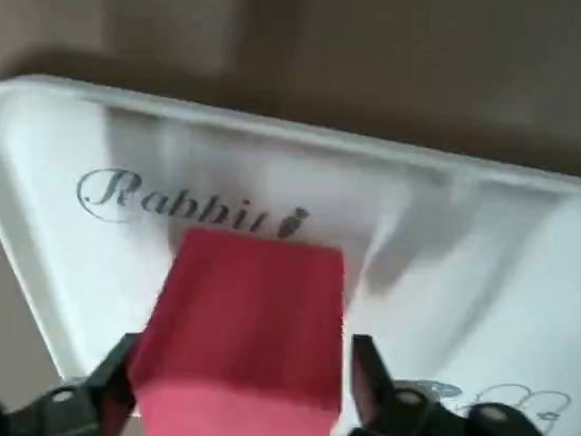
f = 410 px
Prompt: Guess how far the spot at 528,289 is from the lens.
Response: 16.1 cm

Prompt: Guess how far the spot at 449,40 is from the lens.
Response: 10.6 cm

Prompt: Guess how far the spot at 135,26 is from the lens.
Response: 11.1 cm

